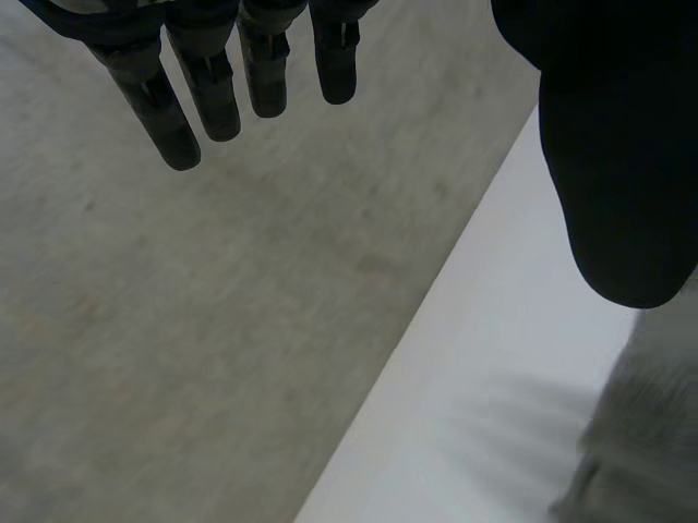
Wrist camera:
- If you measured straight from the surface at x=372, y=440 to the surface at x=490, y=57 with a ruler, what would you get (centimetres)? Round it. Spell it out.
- Seventy centimetres
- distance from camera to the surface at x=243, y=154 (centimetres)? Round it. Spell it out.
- Sixty-six centimetres
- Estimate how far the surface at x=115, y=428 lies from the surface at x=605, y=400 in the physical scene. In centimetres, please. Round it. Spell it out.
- Fifty-nine centimetres
